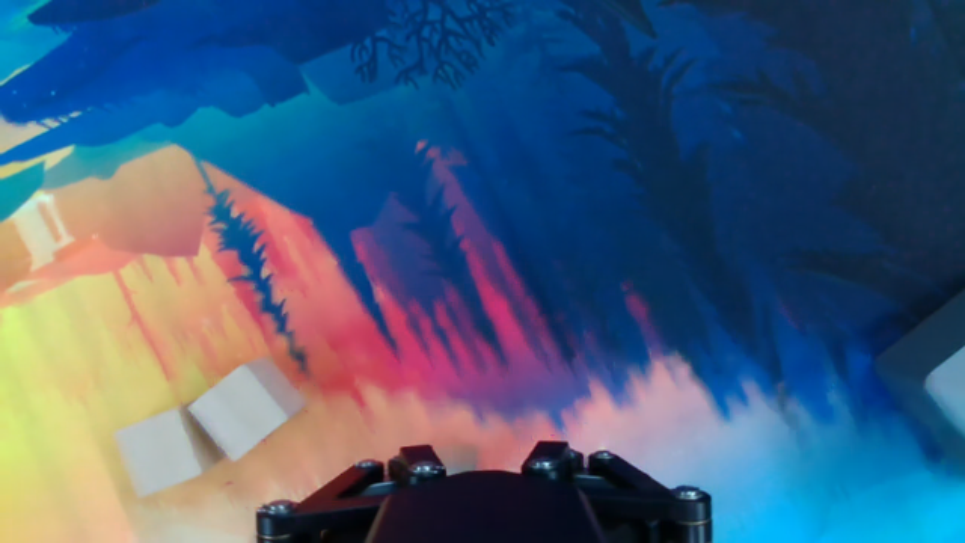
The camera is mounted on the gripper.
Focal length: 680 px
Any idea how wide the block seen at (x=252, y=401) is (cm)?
Looks like 4 centimeters.
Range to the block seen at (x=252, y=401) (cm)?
That's 29 centimeters.
